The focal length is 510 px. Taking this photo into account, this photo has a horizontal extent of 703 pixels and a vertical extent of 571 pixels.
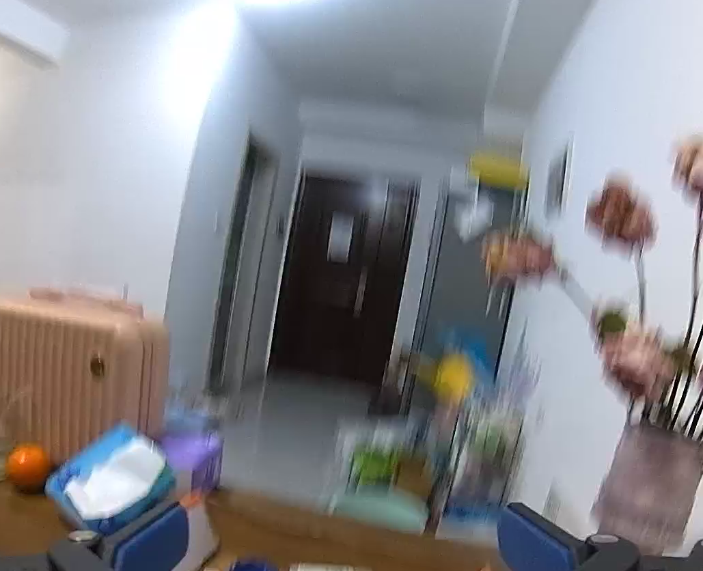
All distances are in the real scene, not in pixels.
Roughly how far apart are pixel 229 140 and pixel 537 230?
2058mm

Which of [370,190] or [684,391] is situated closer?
[684,391]

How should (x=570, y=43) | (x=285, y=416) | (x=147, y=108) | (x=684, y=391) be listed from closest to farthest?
(x=684, y=391)
(x=570, y=43)
(x=147, y=108)
(x=285, y=416)

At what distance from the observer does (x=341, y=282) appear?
4.934 metres

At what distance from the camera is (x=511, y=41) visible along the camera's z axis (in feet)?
8.236

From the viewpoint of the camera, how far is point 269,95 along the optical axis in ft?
12.778

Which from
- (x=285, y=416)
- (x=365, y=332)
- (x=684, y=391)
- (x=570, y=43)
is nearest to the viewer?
(x=684, y=391)

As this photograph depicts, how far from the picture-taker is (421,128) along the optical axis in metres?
4.639

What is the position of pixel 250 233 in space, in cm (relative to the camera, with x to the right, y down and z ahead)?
(-85.8, -46.4, 431.7)

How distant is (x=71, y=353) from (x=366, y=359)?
14.294 feet

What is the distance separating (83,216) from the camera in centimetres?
290.3

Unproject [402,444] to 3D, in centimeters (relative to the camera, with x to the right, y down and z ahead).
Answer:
(28.0, 86.2, 268.2)

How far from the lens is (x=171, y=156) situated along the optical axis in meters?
2.849

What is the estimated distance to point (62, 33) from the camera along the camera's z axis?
301.3cm

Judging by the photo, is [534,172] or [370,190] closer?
[534,172]

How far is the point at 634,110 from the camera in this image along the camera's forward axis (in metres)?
1.346

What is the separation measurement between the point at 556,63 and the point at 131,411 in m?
2.850

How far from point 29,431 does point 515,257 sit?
0.671m

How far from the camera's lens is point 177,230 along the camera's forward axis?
112.40 inches

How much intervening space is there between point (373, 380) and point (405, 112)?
8.412 ft

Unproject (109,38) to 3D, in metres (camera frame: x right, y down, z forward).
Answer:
(-1.626, -1.804, 2.962)

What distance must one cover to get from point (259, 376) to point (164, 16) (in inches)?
132.99

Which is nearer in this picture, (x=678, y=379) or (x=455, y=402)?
(x=678, y=379)
